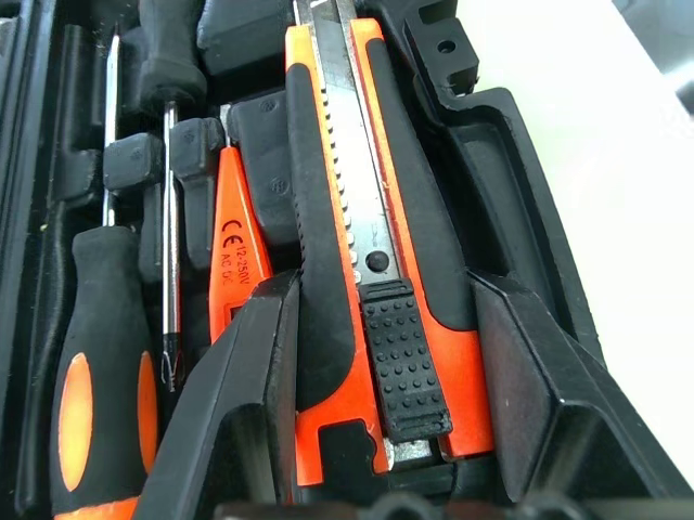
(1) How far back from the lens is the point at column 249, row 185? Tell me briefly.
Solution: About 118 mm from the camera.
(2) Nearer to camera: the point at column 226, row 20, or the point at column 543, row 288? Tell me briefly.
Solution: The nearer one is the point at column 543, row 288.
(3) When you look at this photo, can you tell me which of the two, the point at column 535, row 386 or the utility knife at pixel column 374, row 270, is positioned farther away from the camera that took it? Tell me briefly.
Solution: the utility knife at pixel column 374, row 270
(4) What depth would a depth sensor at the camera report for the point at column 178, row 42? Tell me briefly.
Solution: 143 mm.
